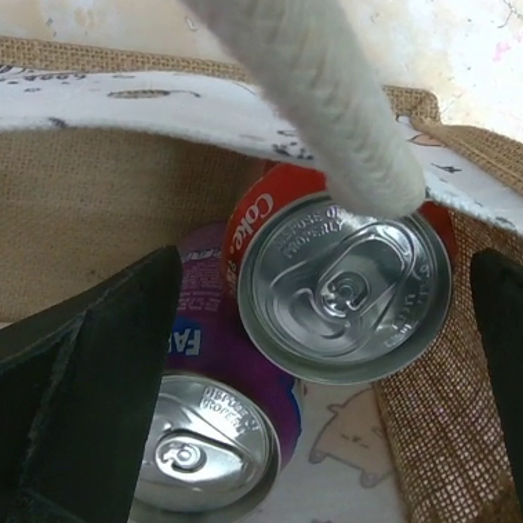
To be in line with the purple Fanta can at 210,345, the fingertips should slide 3 cm to the left.
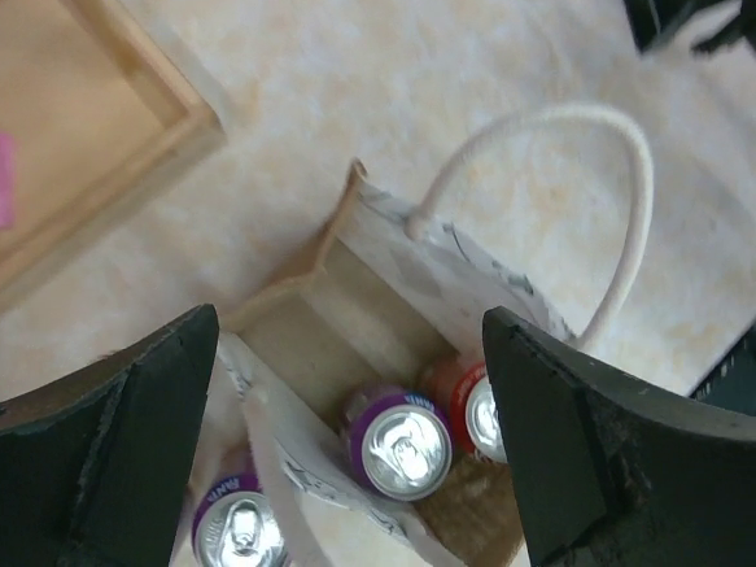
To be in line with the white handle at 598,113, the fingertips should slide 11 cm to the right.
